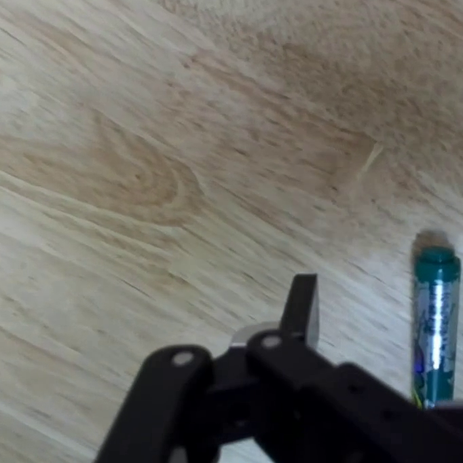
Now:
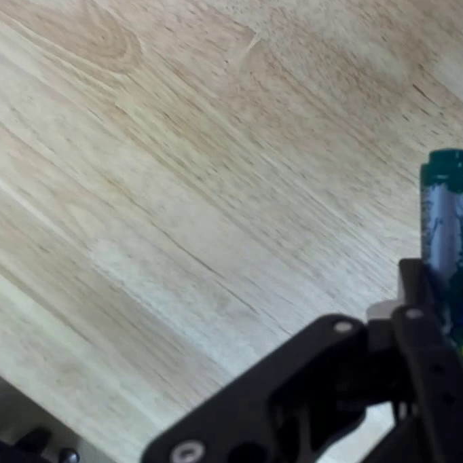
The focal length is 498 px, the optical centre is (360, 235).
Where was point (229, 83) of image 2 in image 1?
[341, 218]
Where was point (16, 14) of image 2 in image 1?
out of view
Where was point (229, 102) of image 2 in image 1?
[343, 245]
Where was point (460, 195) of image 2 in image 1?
moved
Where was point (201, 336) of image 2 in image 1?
out of view
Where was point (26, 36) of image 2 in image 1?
[13, 190]
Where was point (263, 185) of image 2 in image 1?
[403, 355]
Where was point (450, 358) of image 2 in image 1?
on the gripper
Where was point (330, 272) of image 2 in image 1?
out of view
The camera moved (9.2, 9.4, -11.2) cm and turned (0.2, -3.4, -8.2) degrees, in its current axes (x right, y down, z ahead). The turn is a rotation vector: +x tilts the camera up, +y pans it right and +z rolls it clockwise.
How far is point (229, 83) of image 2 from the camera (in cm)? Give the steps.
In image 1: (341, 218)
Lens distortion: small
With the camera's turn undone = (341, 218) rotated by (-0.2, 3.4, 8.2) degrees = (373, 219)
Parallax in x = 373 - 229 = 144 px
Pixels from centre = 373 - 360 = 13 px
Depth = (focal length · move right - pixels from centre · move ahead) / parallax = (498 · 9.2 - 13 · (-11.2)) / 144 = (4581.6 - (-145.6)) / 144 = 4727.2 / 144 = 32.8 cm
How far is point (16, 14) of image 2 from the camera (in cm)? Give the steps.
In image 1: out of view, so can't triangulate
Depth ≈ 33.1 cm
